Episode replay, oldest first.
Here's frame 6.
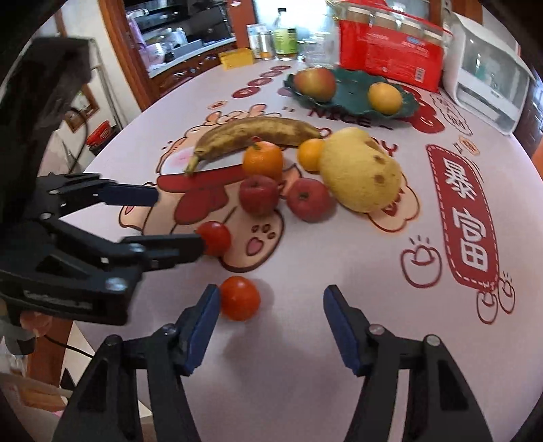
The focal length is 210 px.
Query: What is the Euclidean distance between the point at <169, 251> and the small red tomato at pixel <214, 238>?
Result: Straight line: 4.9cm.
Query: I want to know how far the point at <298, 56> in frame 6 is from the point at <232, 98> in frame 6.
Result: Straight line: 37.6cm.
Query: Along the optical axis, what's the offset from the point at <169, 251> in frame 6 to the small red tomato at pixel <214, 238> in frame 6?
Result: Roughly 4.7cm.
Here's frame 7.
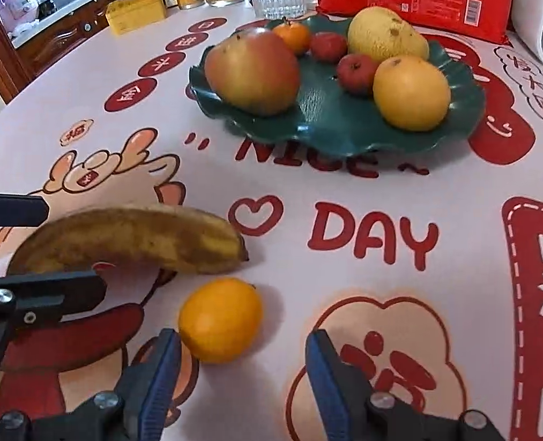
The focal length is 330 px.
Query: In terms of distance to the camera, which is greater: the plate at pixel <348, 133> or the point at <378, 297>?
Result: The more distant is the plate at pixel <348, 133>.
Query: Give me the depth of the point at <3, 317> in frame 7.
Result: Looks like 7.4cm.
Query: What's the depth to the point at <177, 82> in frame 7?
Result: Somewhere near 29.8cm.
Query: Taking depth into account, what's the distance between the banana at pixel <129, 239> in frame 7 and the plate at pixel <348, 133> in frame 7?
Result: It comes to 14.9cm.
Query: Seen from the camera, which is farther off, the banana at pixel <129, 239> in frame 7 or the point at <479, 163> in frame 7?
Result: That would be the point at <479, 163> in frame 7.
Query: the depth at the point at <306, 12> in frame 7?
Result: Looks like 41.0cm.
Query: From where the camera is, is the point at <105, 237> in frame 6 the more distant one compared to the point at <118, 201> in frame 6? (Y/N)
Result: Y.
